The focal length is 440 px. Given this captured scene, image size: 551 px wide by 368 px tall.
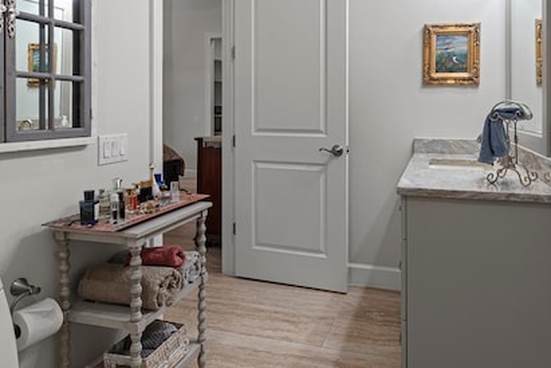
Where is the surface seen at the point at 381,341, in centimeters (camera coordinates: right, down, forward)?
(55, 80, 229)

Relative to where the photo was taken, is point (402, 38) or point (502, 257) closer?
point (502, 257)

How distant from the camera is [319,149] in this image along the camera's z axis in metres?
2.83

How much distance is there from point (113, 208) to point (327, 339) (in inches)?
51.3

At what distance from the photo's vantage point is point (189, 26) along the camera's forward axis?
243 inches

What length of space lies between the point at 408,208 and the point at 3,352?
1298 millimetres

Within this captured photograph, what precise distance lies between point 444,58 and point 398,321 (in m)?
1.62

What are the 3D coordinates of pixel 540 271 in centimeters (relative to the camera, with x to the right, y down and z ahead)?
(88, 29, 142)

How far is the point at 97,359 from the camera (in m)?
1.92

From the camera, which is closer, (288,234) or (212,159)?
(288,234)

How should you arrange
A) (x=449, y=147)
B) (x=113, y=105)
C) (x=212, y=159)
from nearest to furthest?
(x=113, y=105), (x=449, y=147), (x=212, y=159)

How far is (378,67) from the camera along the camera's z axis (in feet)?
9.34

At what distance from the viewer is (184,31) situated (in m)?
6.22

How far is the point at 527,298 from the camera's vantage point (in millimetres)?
1447

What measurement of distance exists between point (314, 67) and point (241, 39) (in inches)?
22.3

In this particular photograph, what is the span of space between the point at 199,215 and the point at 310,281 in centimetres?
120

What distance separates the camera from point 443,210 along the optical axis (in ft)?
4.93

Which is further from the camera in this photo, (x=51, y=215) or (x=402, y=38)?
(x=402, y=38)

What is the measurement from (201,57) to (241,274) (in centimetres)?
401

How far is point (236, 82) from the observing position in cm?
303

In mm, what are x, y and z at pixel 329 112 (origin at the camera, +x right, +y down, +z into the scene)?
(348, -464, 2777)

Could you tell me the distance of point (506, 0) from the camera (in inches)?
97.5

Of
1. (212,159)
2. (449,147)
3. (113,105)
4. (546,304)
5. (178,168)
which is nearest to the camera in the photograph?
(546,304)
